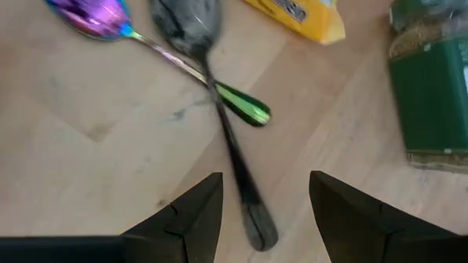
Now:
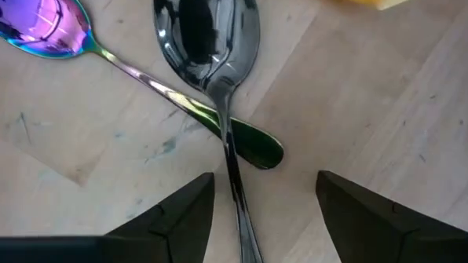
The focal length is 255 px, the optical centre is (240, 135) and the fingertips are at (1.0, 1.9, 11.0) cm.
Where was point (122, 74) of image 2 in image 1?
[153, 55]
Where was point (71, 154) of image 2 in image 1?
[93, 115]
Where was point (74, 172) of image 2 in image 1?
[92, 131]
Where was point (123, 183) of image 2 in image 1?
[136, 143]
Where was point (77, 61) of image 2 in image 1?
[115, 45]
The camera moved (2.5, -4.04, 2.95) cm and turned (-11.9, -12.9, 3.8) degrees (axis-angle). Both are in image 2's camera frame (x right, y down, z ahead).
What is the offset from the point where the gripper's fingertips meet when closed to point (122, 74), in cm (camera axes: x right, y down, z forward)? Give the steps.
Match in image 1: (153, 55)
Lens distortion: small
Without the rotation = (153, 55) rotated by (11.9, 12.9, -3.8) degrees = (202, 3)
Parallax in x = 202 - 122 = 80 px
Pixels from centre = 202 - 240 = -38 px
Depth = (focal length * move right - pixels from centre * move ahead) / parallax = (255 * 2.5 - (-38) * 2.95) / 80 = (637.5 - (-112.1)) / 80 = 749.6 / 80 = 9.4 cm
Right of the camera = (x - centre x) * depth / focal length = (122 - 240) * 9.4 / 255 = -4.3 cm
Down from the camera = (y - centre y) * depth / focal length = (74 - 135) * 9.4 / 255 = -2.2 cm
Offset = (right, down, depth) - fingertips = (-4.3, -2.2, 9.4) - (1.0, 1.9, 11.0) = (-5.3, -4.1, -1.6) cm
Would closing now pinch that exact spot? no
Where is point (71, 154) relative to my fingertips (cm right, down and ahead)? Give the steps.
Match in image 1: (93, 115)
Lens distortion: small
Without the rotation = (93, 115) rotated by (11.9, 12.9, -3.8) degrees = (156, 72)
Parallax in x = 156 - 71 = 85 px
Pixels from centre = 156 - 240 = -84 px
Depth = (focal length * move right - pixels from centre * move ahead) / parallax = (255 * 2.5 - (-84) * 2.95) / 85 = (637.5 - (-247.8)) / 85 = 885.3 / 85 = 10.4 cm
Right of the camera = (x - centre x) * depth / focal length = (71 - 240) * 10.4 / 255 = -6.9 cm
Down from the camera = (y - centre y) * depth / focal length = (154 - 135) * 10.4 / 255 = 0.8 cm
Offset = (right, down, depth) - fingertips = (-6.9, 0.8, 10.4) - (1.0, 1.9, 11.0) = (-7.9, -1.1, -0.6) cm
Would closing now pinch that exact spot? no
